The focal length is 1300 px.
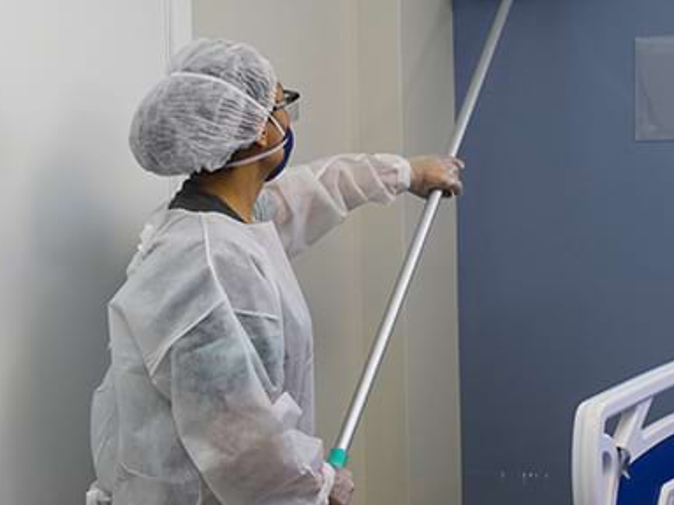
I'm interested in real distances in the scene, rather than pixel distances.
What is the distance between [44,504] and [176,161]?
0.58 metres

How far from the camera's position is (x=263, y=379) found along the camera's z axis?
1.85 meters

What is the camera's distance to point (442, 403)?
10.4 feet

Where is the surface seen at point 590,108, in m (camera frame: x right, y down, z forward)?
(0.60, -0.34, 3.07)

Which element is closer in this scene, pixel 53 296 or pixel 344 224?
pixel 53 296

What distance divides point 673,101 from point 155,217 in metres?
1.49

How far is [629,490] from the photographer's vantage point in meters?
2.08

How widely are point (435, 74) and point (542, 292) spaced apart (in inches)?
23.2

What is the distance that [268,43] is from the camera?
8.88 feet

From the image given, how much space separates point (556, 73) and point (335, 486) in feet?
4.80

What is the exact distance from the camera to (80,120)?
6.91ft

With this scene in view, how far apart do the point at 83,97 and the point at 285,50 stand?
2.42ft

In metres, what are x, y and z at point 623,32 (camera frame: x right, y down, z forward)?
(0.67, -0.52, 3.03)

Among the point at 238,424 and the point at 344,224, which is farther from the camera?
the point at 344,224

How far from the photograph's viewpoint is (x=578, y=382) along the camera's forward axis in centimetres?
312

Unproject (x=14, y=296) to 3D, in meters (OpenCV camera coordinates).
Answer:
(-0.48, 0.07, 1.95)

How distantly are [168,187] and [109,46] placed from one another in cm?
30

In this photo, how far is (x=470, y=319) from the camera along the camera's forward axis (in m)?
3.24

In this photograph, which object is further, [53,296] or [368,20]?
[368,20]

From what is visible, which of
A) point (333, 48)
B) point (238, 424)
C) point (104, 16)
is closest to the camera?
point (238, 424)

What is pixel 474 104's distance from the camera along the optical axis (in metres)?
2.92

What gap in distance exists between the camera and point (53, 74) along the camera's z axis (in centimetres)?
203

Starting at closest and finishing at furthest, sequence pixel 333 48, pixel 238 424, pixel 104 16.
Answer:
pixel 238 424 < pixel 104 16 < pixel 333 48
